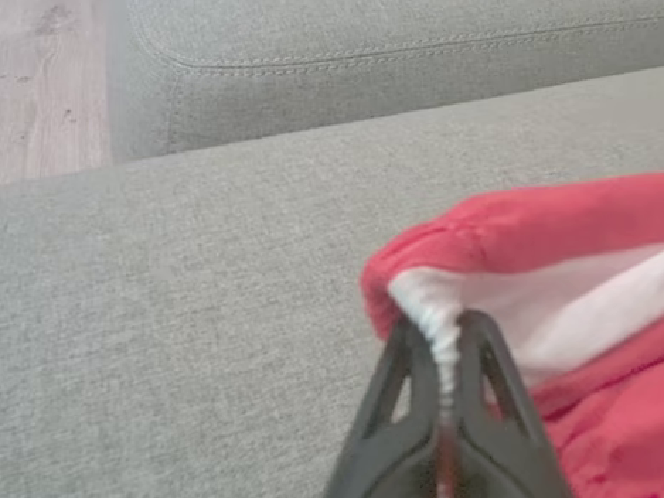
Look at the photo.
1. Of the spot at pixel [163, 319] and the spot at pixel [89, 123], which one is farther from the camera?
Ranking the spot at pixel [89, 123] and the spot at pixel [163, 319] by depth, the farther comes out as the spot at pixel [89, 123].
2. which one closer to camera, the spot at pixel [78, 103] or the spot at pixel [494, 115]?
Of the spot at pixel [494, 115] and the spot at pixel [78, 103], the one nearer the lens is the spot at pixel [494, 115].
3. Which one is deeper in the image, the spot at pixel [424, 79] or the spot at pixel [405, 122]?
From the camera's viewpoint, the farther of the spot at pixel [405, 122] and the spot at pixel [424, 79] is the spot at pixel [424, 79].
4. From where this photo was taken, how far away is the spot at pixel [193, 26]?
From the viewpoint of this photo, the spot at pixel [193, 26] is 467 millimetres away.
